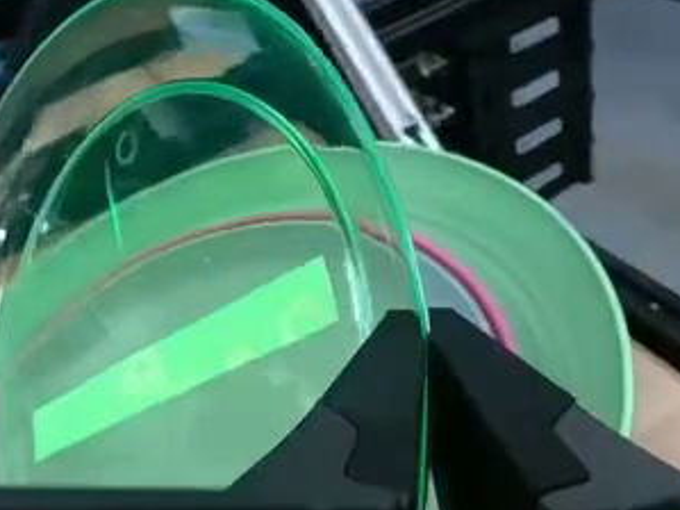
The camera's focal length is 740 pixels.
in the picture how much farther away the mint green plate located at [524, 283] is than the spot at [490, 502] 18.8 centimetres
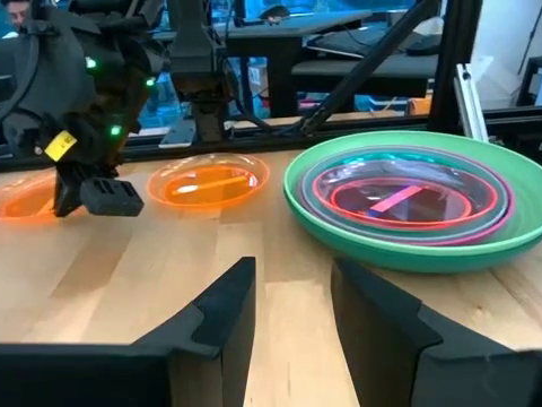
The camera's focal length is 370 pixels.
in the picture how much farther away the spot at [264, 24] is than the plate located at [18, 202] 46.8 centimetres
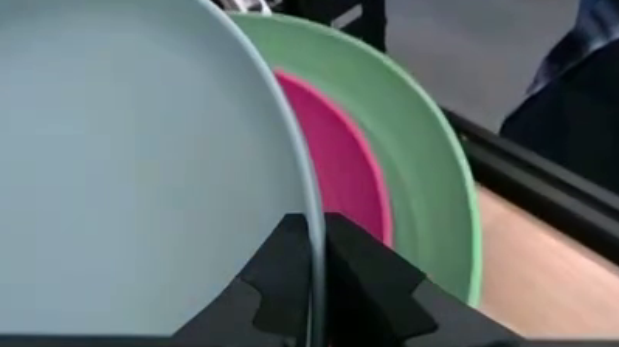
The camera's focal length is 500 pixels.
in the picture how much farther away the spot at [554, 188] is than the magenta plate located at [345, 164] 3.4 centimetres
